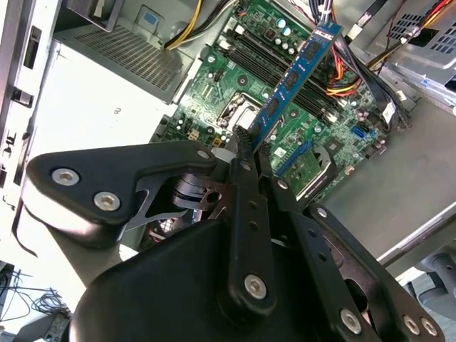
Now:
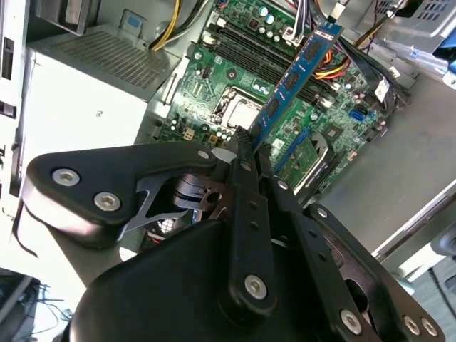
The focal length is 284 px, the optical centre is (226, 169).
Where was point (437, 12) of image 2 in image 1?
[451, 46]
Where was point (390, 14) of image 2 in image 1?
[404, 41]
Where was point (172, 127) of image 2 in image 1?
[178, 127]
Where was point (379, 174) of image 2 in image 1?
[375, 191]
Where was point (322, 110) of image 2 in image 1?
[327, 124]
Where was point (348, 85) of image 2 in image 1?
[354, 103]
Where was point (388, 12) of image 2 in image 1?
[402, 39]
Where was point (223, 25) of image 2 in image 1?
[241, 32]
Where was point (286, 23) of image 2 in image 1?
[301, 37]
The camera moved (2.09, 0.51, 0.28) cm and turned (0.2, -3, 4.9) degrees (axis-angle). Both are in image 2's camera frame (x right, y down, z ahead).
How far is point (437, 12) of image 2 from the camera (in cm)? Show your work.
In image 1: (451, 46)
Lens distortion: small
Corrected for the turn = (451, 46) rotated by (-0.2, 3, -4.9) degrees = (464, 22)
Disparity in x = 464 − 437 = 27 px
Pixels from centre = 464 − 226 = 238 px
Depth = (focal length × move right − pixels from centre × move ahead) ÷ disparity = (284 × 2.09 − 238 × 0.28) ÷ 27 = (593.56 − 66.64) ÷ 27 = 526.92 ÷ 27 = 19.5 cm
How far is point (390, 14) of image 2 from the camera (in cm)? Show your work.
In image 1: (404, 41)
Lens distortion: small
Corrected for the turn = (404, 41) rotated by (-0.2, 3, -4.9) degrees = (413, 22)
Disparity in x = 413 − 390 = 23 px
Pixels from centre = 413 − 226 = 187 px
Depth = (focal length × move right − pixels from centre × move ahead) ÷ disparity = (284 × 2.09 − 187 × 0.28) ÷ 23 = (593.56 − 52.36) ÷ 23 = 541.2 ÷ 23 = 23.5 cm
